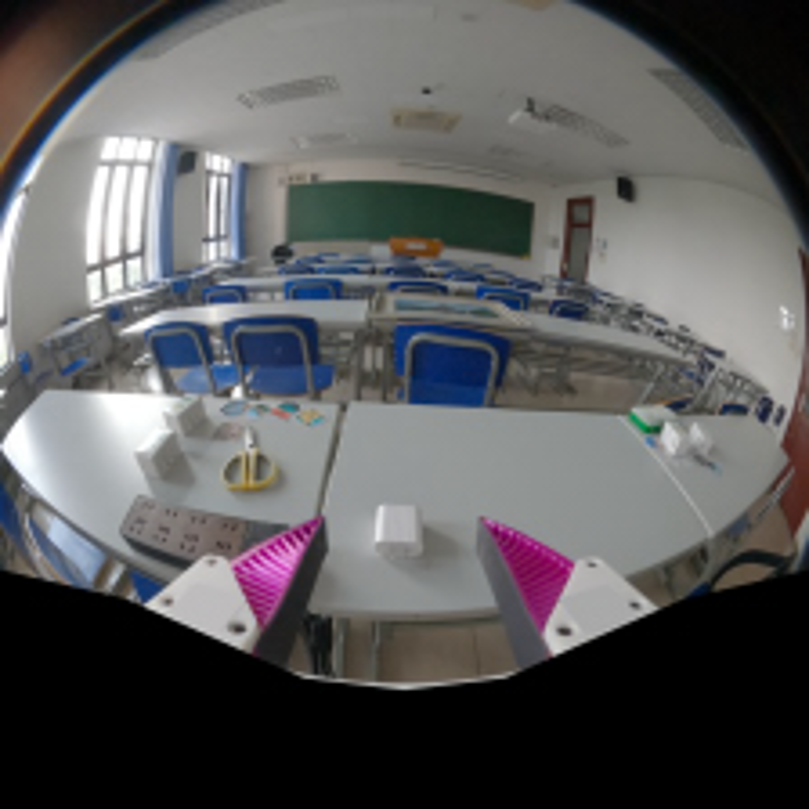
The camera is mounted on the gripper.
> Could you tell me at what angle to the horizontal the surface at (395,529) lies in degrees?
6
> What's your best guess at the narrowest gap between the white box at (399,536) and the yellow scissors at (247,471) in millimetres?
153
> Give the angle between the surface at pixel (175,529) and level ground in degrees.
1
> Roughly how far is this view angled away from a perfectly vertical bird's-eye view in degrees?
60
